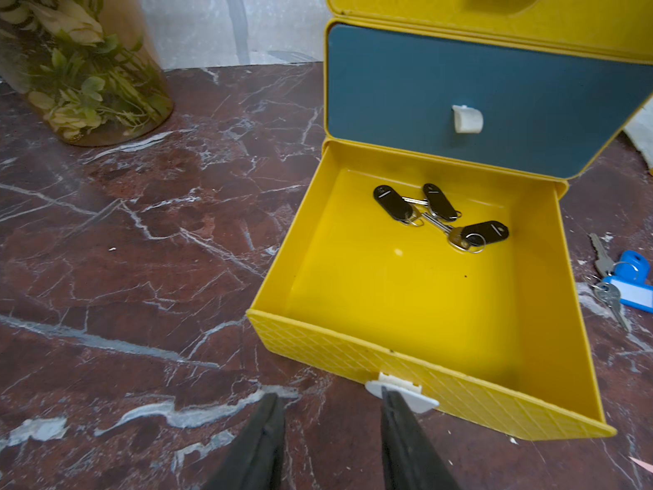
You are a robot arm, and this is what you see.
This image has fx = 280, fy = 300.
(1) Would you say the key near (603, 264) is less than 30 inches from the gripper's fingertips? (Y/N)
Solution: Y
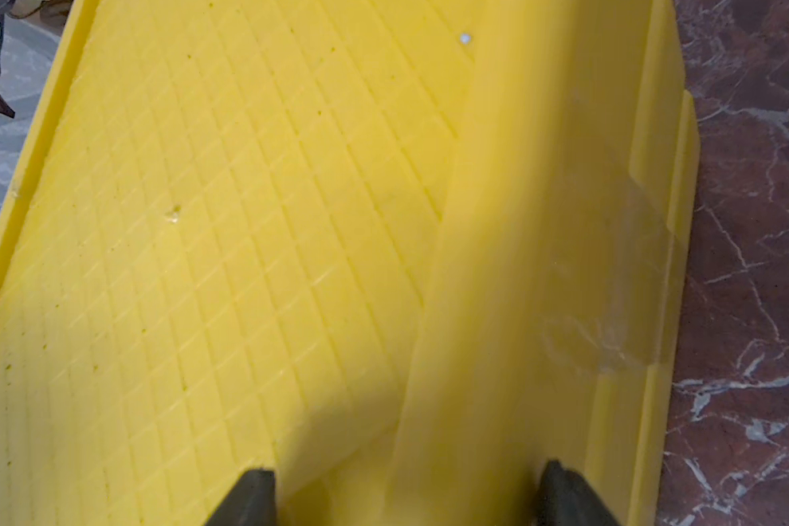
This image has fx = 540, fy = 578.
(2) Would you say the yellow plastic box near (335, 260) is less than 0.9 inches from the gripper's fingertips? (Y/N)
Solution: N
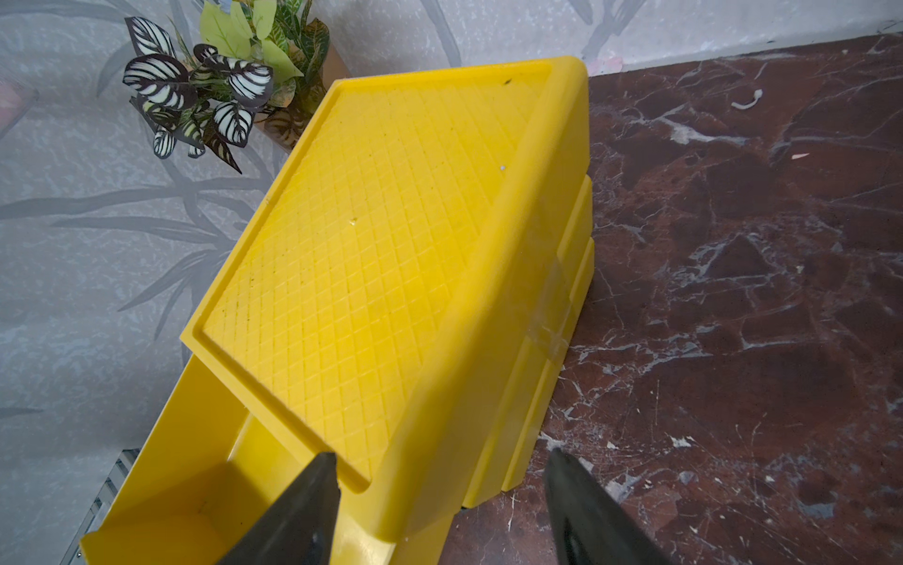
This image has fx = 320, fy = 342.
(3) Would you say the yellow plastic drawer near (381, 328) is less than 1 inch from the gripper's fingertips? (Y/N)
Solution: N
